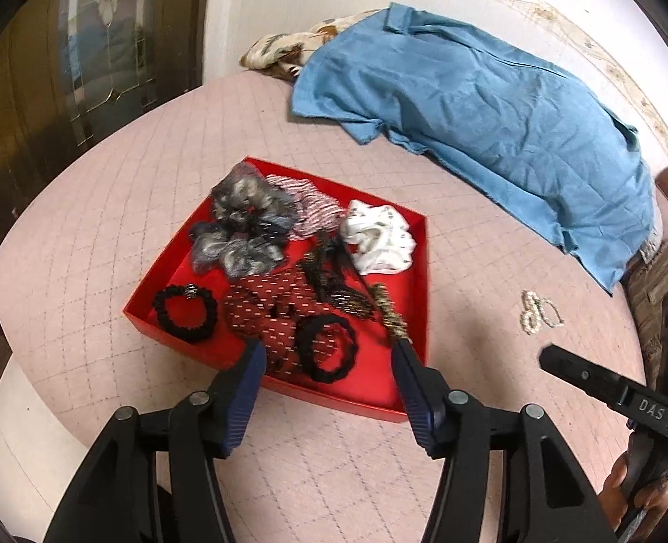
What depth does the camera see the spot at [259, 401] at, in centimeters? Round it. Approx. 18 cm.
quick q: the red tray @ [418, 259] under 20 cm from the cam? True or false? False.
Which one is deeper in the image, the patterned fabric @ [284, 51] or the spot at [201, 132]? The patterned fabric @ [284, 51].
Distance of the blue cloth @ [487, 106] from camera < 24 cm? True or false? False.
